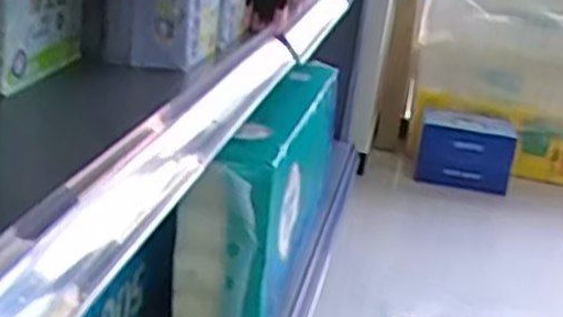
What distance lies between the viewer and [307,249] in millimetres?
1486

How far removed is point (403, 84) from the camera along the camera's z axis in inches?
113.06

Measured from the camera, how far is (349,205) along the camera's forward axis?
8.178 feet

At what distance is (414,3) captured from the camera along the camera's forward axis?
266.4 centimetres

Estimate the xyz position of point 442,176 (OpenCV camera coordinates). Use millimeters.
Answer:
(559, 63, 2897)

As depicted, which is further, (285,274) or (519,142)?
(519,142)

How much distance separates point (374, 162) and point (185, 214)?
1.649 meters

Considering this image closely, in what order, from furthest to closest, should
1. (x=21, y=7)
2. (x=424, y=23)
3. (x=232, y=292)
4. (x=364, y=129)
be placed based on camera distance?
(x=424, y=23)
(x=364, y=129)
(x=232, y=292)
(x=21, y=7)

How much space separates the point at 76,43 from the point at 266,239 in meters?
0.526

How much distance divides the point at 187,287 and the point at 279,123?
539 mm

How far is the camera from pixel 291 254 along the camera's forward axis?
4.499ft

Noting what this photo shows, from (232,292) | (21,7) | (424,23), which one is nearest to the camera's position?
(21,7)

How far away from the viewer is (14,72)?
0.647 m

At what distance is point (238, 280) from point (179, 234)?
0.105 m

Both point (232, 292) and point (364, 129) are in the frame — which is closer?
point (232, 292)

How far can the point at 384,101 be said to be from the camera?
2.672m

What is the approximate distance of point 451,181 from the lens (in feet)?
9.555

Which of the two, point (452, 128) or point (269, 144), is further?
point (452, 128)

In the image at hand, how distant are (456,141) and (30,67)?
2305 millimetres

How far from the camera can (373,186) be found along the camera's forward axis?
8.802 feet

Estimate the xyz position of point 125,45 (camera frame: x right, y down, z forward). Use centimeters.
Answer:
(-14.7, -10.6, 77.5)

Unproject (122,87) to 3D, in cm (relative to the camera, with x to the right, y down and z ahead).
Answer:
(-15.3, -6.8, 79.3)

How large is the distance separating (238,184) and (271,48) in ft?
0.638
